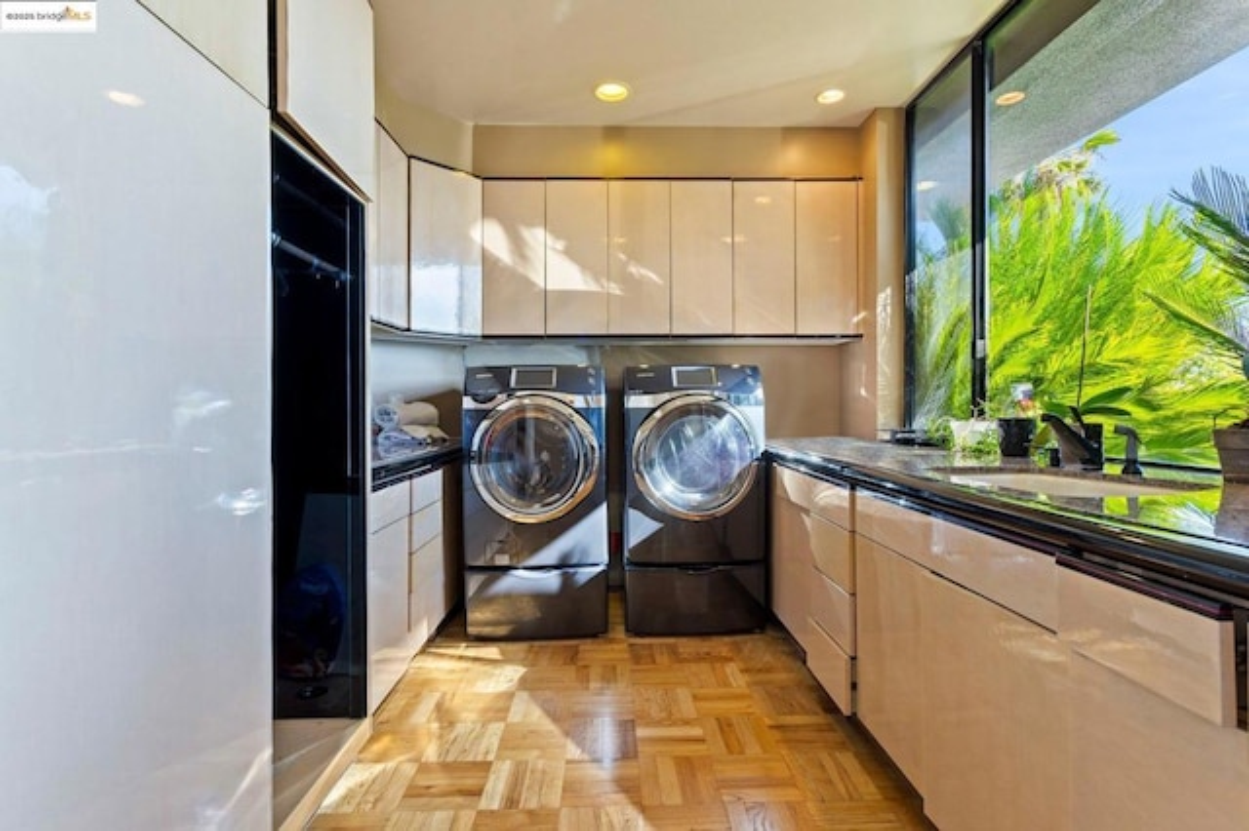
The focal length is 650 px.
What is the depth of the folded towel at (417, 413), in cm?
301.4
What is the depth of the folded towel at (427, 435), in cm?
288.9
